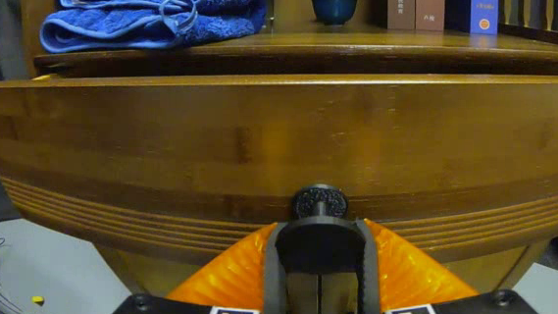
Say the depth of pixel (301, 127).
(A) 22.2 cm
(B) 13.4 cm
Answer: B
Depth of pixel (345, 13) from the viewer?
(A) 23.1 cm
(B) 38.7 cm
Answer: B
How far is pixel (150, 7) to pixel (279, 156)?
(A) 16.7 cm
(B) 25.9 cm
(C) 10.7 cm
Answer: A
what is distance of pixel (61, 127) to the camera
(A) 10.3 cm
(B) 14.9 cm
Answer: B
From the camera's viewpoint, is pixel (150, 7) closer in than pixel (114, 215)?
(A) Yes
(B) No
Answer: B
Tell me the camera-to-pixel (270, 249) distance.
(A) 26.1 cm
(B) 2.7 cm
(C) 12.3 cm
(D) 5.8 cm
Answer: C
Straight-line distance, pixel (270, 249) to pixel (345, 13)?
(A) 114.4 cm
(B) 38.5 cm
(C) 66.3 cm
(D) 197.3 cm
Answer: B
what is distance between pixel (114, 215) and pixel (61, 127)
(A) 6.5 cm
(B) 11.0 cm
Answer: A
